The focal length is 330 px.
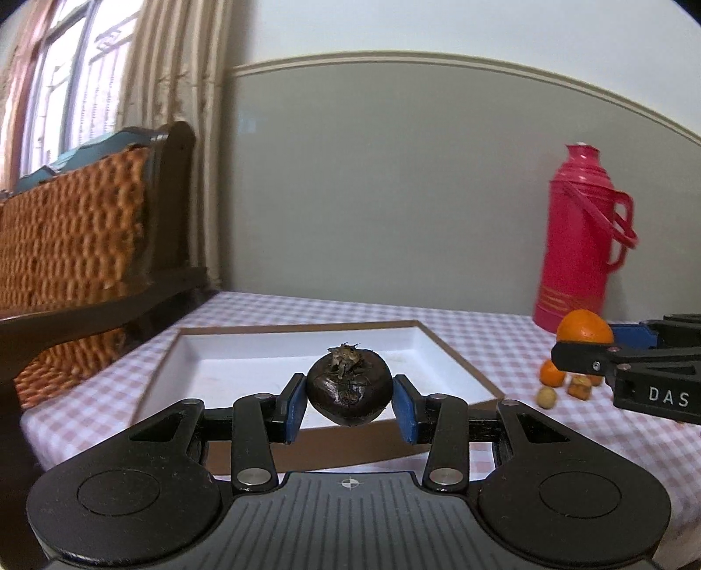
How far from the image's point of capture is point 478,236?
649 mm

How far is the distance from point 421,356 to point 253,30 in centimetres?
87.2

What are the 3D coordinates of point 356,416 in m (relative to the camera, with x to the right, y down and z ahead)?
(0.002, 0.046, 0.127)

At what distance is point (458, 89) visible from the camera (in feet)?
1.856

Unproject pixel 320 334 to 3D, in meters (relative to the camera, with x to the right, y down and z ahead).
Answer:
(-0.039, 0.042, 0.432)

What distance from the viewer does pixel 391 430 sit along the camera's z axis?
248mm

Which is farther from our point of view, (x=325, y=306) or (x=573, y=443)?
(x=325, y=306)

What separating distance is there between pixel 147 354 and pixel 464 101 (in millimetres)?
756

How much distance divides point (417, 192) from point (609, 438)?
1.853ft

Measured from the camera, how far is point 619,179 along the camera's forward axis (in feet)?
1.771

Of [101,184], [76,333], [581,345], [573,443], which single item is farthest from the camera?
[101,184]

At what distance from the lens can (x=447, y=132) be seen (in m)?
0.599

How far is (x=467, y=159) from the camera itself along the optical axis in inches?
23.93

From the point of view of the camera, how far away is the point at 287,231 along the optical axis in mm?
716

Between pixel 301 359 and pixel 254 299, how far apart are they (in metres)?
0.302

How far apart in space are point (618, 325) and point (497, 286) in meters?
0.311

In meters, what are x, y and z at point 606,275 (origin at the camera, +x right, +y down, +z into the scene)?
(0.486, -0.051, 0.481)

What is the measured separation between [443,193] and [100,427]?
2.277 ft

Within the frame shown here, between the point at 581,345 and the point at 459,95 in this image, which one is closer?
the point at 581,345

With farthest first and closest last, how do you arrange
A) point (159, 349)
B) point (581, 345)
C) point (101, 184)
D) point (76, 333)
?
point (101, 184) → point (159, 349) → point (76, 333) → point (581, 345)

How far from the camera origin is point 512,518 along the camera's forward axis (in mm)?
44

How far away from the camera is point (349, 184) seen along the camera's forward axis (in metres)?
0.665
